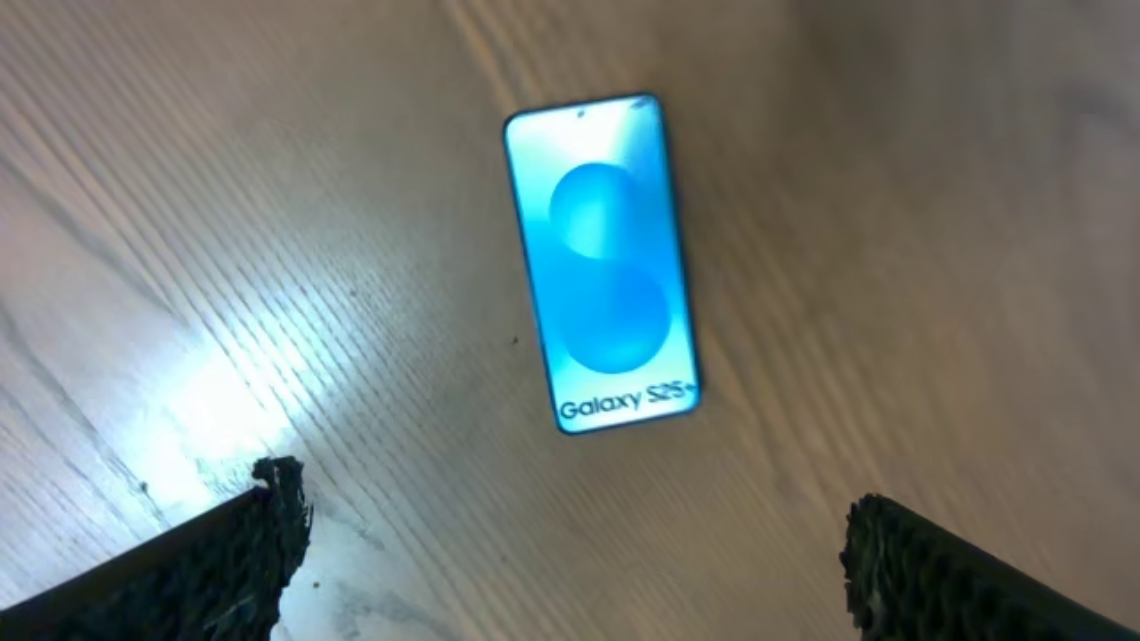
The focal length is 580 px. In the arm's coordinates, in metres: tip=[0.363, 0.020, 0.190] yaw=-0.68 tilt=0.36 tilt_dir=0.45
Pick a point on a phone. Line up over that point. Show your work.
Phone: at (588, 154)
Spot straight below the gripper: (510, 335)
Gap right in the image ≈ 0.037 m
Gap up in the image ≈ 0.089 m
Image right, in the arm's axes = (cos(yaw), sin(yaw)) = (cos(-0.68), sin(-0.68)) = (0.778, -0.629)
Image up, in the arm's axes = (-sin(yaw), cos(yaw)) = (0.629, 0.778)
Move = gap right · image right + gap up · image up = 0.037 · (0.778, -0.629) + 0.089 · (0.629, 0.778) = (0.085, 0.046) m
New position = tip + move = (0.363, 0.020) + (0.085, 0.046) = (0.448, 0.066) m
Length of the move = √(0.085² + 0.046²) = 0.097 m
Lined up before the move (within 0.02 m)? 0.097 ≥ 0.02, so no
